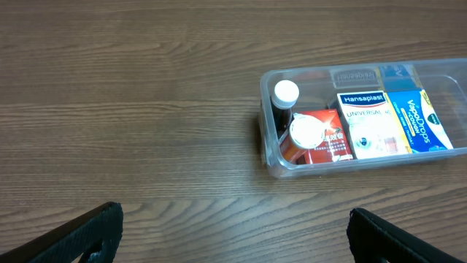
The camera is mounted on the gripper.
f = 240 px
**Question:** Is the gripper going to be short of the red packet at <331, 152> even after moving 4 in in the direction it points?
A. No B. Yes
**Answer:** B.

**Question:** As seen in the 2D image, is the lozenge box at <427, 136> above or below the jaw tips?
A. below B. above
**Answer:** B.

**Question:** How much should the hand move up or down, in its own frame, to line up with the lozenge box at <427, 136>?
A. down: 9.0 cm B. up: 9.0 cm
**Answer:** A.

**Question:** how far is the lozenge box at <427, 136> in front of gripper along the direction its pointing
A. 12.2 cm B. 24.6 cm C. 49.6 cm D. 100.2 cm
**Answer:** B.

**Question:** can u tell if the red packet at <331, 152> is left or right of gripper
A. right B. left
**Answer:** A.

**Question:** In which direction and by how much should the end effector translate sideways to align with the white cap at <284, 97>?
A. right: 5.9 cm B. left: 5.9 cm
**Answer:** A.

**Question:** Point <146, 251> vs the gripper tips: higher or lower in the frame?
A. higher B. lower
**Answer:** B.

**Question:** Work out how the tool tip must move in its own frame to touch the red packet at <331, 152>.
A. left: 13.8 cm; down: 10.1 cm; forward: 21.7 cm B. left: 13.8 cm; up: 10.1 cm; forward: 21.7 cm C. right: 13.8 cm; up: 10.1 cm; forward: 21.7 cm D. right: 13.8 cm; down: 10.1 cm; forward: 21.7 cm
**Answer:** D.

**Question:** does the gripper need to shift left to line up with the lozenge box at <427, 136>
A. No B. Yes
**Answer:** A.

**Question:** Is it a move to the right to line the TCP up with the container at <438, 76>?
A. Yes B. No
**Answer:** A.

